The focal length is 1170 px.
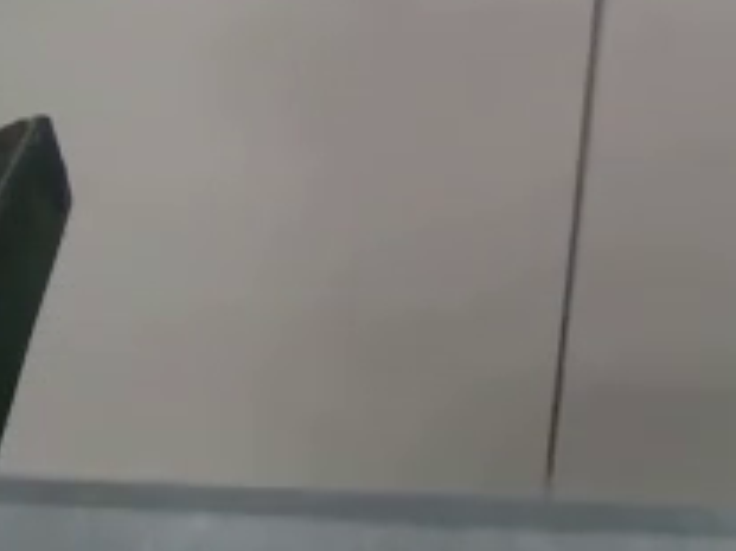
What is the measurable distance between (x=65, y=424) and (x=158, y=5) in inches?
12.96

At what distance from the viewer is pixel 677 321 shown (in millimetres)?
608

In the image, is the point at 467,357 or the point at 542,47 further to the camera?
the point at 467,357

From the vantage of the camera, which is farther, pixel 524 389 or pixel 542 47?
pixel 524 389

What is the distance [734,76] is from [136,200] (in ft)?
0.945

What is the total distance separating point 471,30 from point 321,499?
0.494 m

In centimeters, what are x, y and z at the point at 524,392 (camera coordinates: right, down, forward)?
(9.0, 6.6, 66.6)

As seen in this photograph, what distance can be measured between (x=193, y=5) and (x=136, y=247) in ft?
0.518

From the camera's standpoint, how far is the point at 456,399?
2.221 feet

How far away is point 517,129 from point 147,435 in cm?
33.1

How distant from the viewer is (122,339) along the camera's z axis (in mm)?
657

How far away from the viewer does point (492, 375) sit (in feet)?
2.147

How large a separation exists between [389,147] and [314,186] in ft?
0.146

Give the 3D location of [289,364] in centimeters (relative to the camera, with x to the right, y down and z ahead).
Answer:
(-4.4, 4.9, 66.2)

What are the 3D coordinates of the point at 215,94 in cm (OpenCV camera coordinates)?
(-6.8, -8.2, 51.9)

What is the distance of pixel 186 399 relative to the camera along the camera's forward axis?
0.696 meters

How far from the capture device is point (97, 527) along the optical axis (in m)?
0.908

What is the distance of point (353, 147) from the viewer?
0.536 m

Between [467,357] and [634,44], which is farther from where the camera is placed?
[467,357]

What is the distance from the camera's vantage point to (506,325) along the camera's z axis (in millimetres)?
622

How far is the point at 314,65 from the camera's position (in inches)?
19.76
